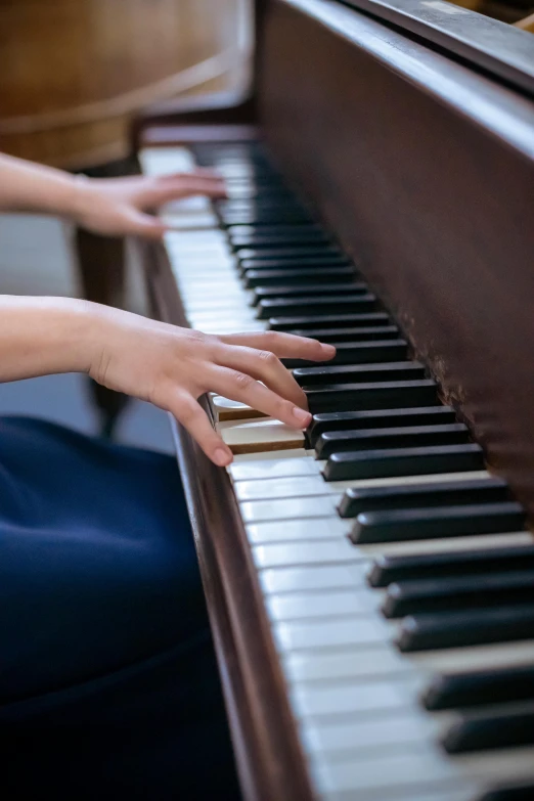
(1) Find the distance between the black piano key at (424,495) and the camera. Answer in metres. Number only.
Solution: 0.648
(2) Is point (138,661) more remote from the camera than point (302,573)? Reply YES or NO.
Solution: YES.
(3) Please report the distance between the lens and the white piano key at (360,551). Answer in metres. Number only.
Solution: 0.624
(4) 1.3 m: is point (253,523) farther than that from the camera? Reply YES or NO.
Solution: NO.
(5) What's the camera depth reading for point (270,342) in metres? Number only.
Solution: 0.741
